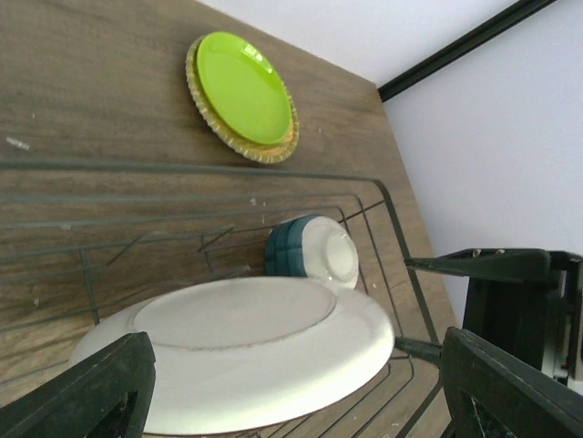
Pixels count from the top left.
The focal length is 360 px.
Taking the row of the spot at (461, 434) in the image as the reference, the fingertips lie above it.
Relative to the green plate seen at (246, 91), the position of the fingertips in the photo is lower.
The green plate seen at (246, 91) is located 42.7 centimeters from the end effector's fingertips.
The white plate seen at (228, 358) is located 9.1 centimeters from the end effector's fingertips.
